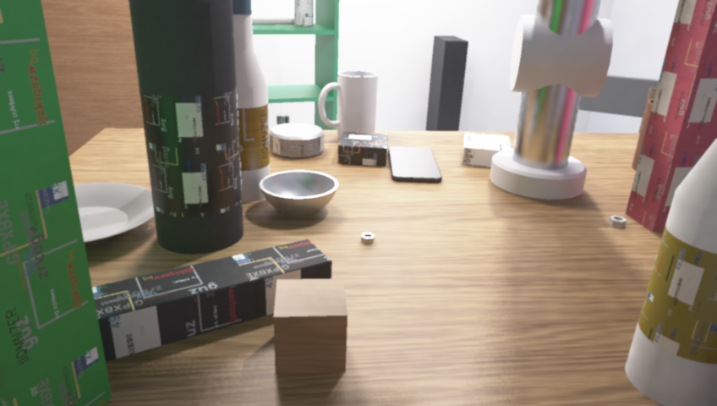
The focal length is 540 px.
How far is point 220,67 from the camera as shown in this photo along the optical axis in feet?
1.565

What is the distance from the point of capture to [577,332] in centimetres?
43.2

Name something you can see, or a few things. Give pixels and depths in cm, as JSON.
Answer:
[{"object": "can", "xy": [296, 140], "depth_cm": 79.9}, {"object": "nut", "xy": [617, 222], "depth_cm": 62.2}, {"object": "box", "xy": [483, 148], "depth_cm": 80.1}]

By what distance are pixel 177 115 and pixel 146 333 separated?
7.56 inches

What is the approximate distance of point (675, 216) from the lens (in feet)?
1.097

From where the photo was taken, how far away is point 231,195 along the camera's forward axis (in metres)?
0.529

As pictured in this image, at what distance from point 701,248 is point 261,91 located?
45.8cm

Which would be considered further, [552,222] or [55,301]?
[552,222]

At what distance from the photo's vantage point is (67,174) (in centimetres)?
28.5

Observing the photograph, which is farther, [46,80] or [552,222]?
[552,222]

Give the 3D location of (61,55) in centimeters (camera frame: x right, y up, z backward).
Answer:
(-79.4, 39.4, -143.7)

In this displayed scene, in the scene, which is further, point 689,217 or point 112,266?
point 112,266

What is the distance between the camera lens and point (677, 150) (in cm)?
57.9

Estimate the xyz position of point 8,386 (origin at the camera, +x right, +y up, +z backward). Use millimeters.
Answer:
(-182, -96, -281)

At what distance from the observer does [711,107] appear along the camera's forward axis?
566 millimetres

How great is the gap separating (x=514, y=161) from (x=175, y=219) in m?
0.445

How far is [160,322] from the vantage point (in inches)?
15.33

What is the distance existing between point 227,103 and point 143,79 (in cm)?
7.4
